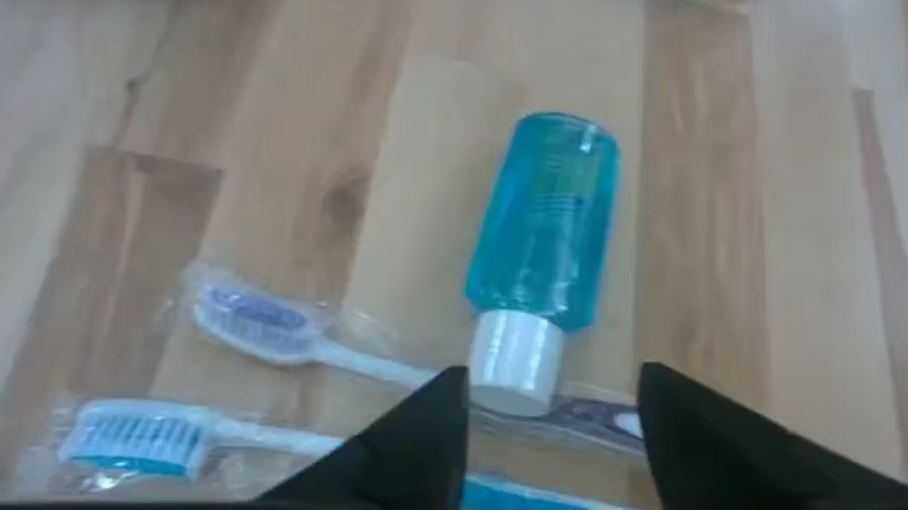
**Question:** Before the grasp: does the white cap near 516,349 fit within a 40 millimetres grip aperture?
**Answer:** Yes

**Question:** Before the grasp: does the blue bottle near 538,259 fit within a 23 millimetres grip aperture?
**Answer:** No

**Question:** wondering how long the blue bottle near 538,259 is
A rough figure will do. Write numbers in words.
**Answer:** Ninety millimetres

**Question:** What's the camera's distance to the blue bottle near 538,259? A rough figure will do. Write numbers in words.
**Answer:** One hundred forty-five millimetres

